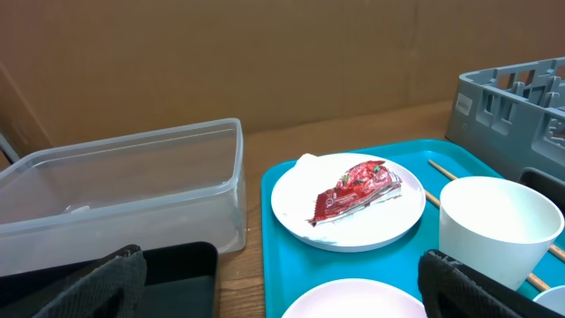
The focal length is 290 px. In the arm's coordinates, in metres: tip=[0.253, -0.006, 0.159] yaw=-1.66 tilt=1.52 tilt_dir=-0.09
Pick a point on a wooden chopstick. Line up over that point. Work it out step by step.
Wooden chopstick: at (444, 171)
Going straight down, the gripper lands: below the picture
Gap right in the picture ≈ 0.207 m
Gap up in the picture ≈ 0.269 m
Picture right, in the arm's axes = (cos(yaw), sin(yaw)) = (cos(-1.66), sin(-1.66)) = (-0.089, -0.996)
Picture up, in the arm's axes = (-sin(yaw), cos(yaw)) = (0.996, -0.089)
Move = gap right · picture right + gap up · picture up = 0.207 · (-0.089, -0.996) + 0.269 · (0.996, -0.089) = (0.250, -0.230) m
Goal = tip + move = (0.253, -0.006) + (0.250, -0.230) = (0.503, -0.236) m
Distance to move = √(0.250² + (-0.230)²) = 0.340 m
Lined up to begin with (within 0.02 m)? 0.340 ≥ 0.02, so no
